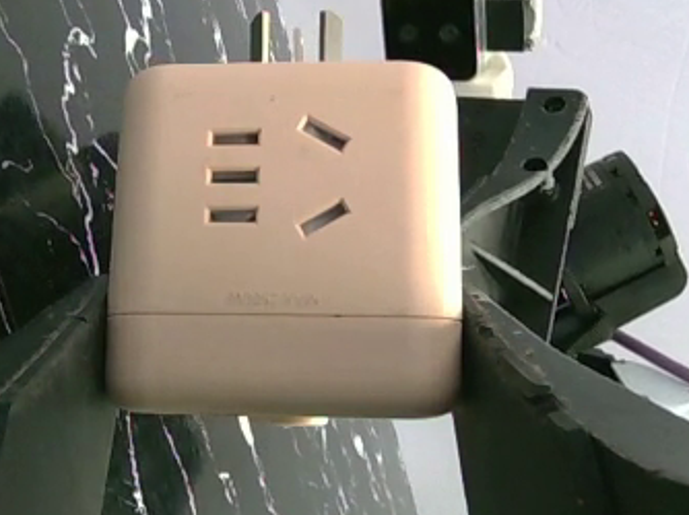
Compute the depth of pixel <456, 388> in camera coordinates. Answer in a sentence. Pixel <456, 388> sits 12.6 cm from the camera.
How far away from the viewer does pixel <7, 491> sit? Answer in a sentence. From the viewpoint of this photo, pixel <7, 491> is 8.8 cm away.
Say the depth of pixel <382, 382>. Answer in a sentence. In this image, the depth of pixel <382, 382> is roughly 12.0 cm.
Do you think pixel <71, 231> or pixel <291, 384> is closer to the camera? Answer in a sentence. In the depth comparison of pixel <71, 231> and pixel <291, 384>, the closer one is pixel <291, 384>.
How far off is pixel <469, 97> from pixel <71, 231>? Answer in a sentence. Between pixel <71, 231> and pixel <469, 97>, the distance is 18.7 cm.
How far into the scene is pixel <516, 452>, counting from the camera? Answer in a sentence. The camera sees pixel <516, 452> at a depth of 10.6 cm.
Length of the straight line joining pixel <382, 382> and pixel <456, 388>? Answer in a sentence. The segment joining pixel <382, 382> and pixel <456, 388> has a length of 1.3 cm.
